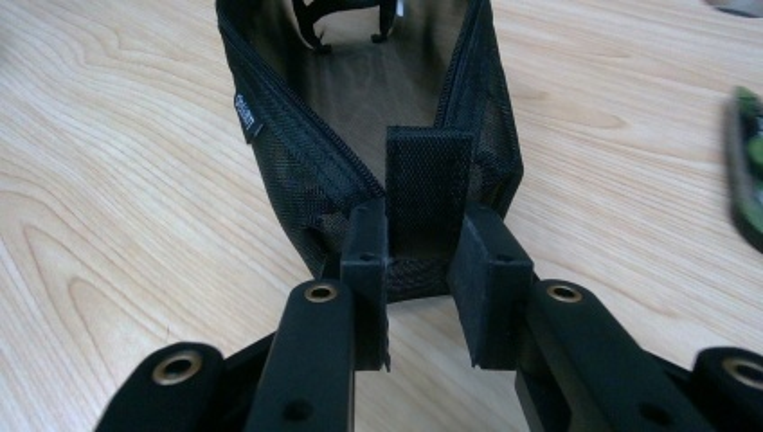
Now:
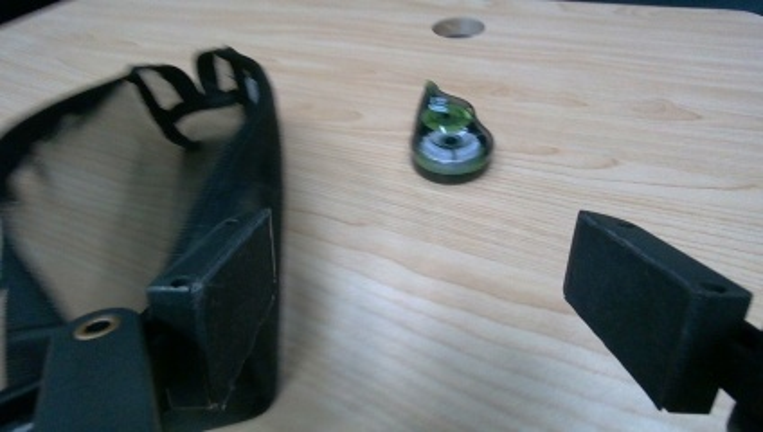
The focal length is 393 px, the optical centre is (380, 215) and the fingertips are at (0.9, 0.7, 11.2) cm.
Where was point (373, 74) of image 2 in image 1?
[626, 59]
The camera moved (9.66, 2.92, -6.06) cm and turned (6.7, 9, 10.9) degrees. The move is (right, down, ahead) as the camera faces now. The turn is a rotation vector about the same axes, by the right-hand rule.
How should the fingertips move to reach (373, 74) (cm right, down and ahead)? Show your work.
Match in image 1: (626, 59)
Lens distortion: small
With the camera's turn undone = (626, 59) rotated by (-6.7, -9, -10.9) degrees = (514, 86)
Parallax in x = 514 - 373 = 141 px
Pixels from centre = 514 - 380 = 134 px
Depth = (focal length × move right - pixels from centre × move ahead) / parallax = (393 × 9.66 - 134 × (-6.06)) / 141 = (3796.38 - (-812.04)) / 141 = 4608.42 / 141 = 32.7 cm
Right of the camera = (x - centre x) × depth / focal length = (373 - 380) × 32.7 / 393 = -0.6 cm
Down from the camera = (y - centre y) × depth / focal length = (74 - 215) × 32.7 / 393 = -11.7 cm
Offset = (right, down, depth) - fingertips = (-0.6, -11.7, 32.7) - (0.9, 0.7, 11.2) = (-1.5, -12.4, 21.5) cm
Between the fingers? no
